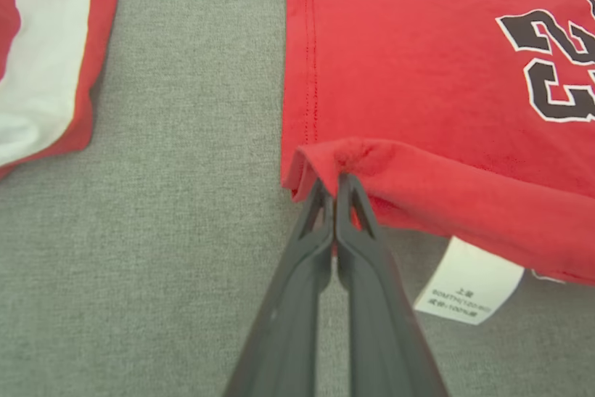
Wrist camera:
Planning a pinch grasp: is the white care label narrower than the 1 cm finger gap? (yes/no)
No.
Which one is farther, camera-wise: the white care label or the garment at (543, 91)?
The garment.
